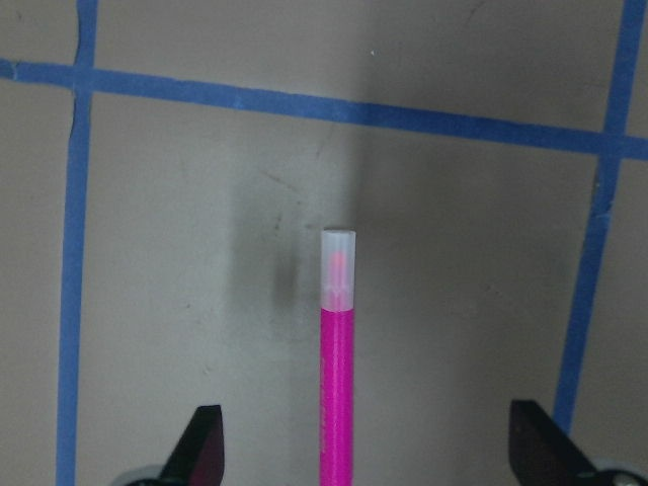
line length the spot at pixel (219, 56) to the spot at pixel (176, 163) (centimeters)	4.8
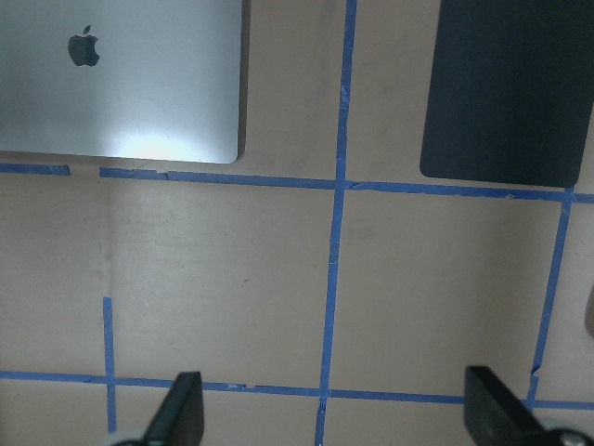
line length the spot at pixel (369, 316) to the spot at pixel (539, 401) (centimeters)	22.7
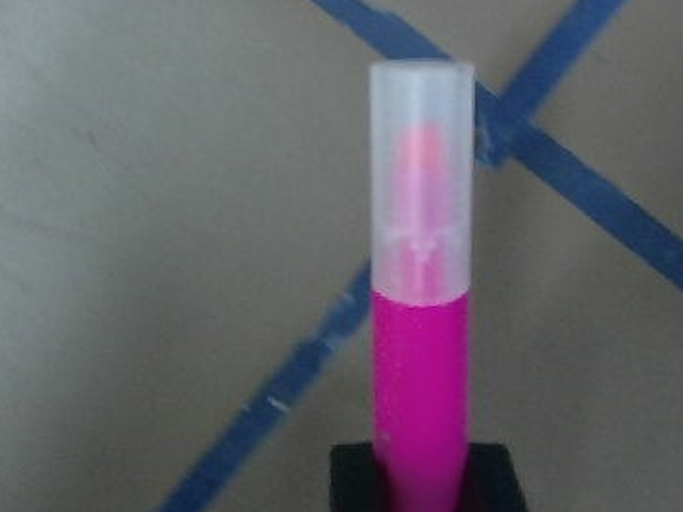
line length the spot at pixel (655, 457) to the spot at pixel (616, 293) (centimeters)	4.6
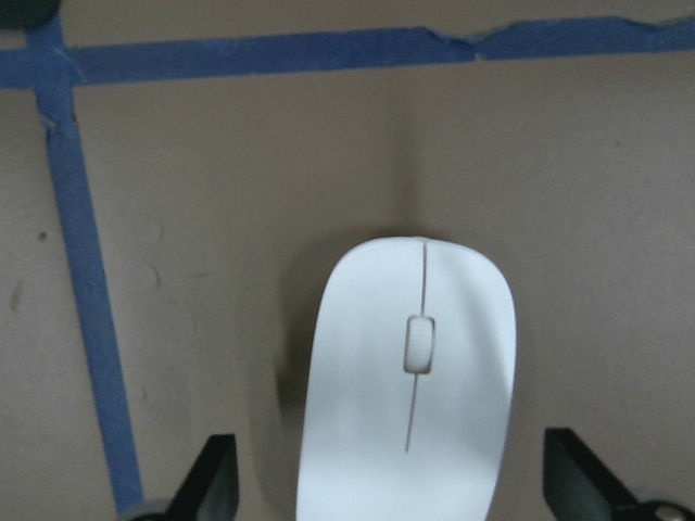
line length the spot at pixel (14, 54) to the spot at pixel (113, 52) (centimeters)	2.6
